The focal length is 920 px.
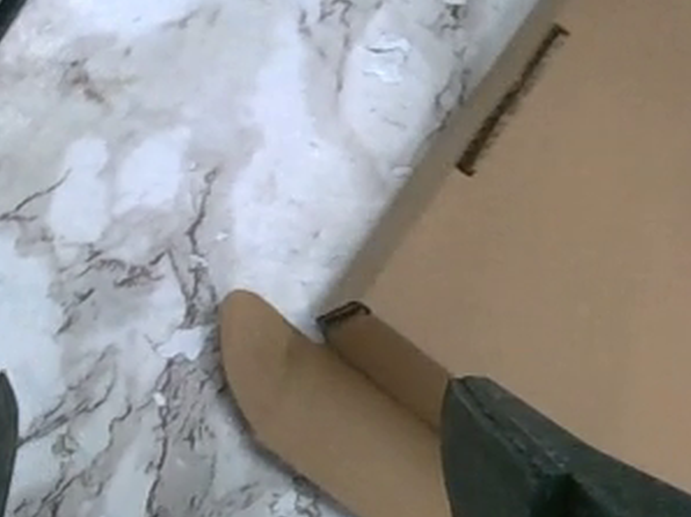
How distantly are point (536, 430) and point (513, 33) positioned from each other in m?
0.163

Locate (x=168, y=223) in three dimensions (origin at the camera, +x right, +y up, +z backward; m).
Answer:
(-0.043, 0.008, -0.220)

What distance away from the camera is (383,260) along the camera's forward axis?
0.204 m

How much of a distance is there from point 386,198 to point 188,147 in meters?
0.053

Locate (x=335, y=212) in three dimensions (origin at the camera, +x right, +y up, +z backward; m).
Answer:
(-0.003, 0.012, -0.235)

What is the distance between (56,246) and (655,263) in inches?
5.59

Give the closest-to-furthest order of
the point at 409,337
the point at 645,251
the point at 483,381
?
the point at 483,381 < the point at 409,337 < the point at 645,251

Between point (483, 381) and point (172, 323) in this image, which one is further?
point (172, 323)

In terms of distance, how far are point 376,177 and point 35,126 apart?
0.286ft

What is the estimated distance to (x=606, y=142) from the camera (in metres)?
0.227

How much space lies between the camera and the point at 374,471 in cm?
22.0

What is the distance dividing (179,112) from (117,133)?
0.055 ft

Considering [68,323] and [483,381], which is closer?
[483,381]

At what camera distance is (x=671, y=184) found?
231 millimetres

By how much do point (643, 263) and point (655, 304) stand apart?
10 mm

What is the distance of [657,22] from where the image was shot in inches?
9.49

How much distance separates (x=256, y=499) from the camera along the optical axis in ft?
0.699

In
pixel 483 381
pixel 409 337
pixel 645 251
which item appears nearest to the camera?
pixel 483 381

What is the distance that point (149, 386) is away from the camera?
21.0 centimetres

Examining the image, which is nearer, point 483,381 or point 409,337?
point 483,381

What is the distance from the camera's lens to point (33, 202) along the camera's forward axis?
0.690ft

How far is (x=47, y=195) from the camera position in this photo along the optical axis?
212 mm

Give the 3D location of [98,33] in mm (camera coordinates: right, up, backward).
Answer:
(-62, 56, -225)
